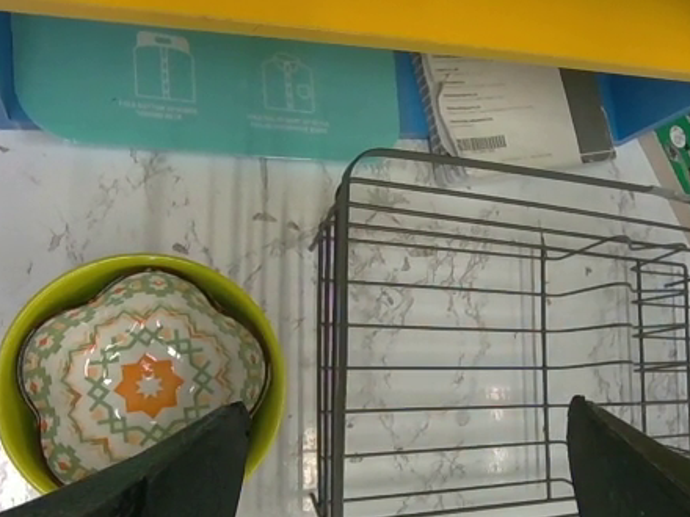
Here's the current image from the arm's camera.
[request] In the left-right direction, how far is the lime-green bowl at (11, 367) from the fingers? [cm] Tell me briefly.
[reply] Just about 16.0 cm to the left.
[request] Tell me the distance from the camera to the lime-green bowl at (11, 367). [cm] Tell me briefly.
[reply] Approximately 24.5 cm.
